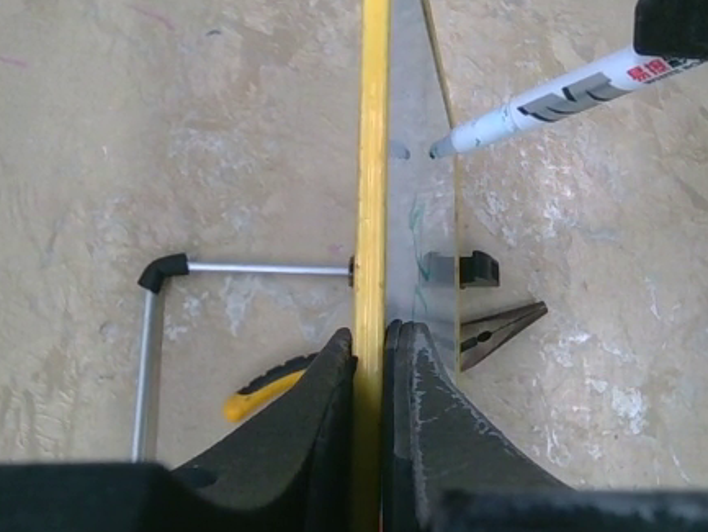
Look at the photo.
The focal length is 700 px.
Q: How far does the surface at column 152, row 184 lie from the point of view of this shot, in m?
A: ~0.360 m
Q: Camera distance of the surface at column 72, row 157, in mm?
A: ~361 mm
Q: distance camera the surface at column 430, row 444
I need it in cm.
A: ~8.6 cm
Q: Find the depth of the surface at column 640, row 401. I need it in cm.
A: ~35.0 cm
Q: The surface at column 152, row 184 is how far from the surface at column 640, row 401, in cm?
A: ~27.0 cm
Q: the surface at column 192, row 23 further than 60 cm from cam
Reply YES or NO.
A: NO
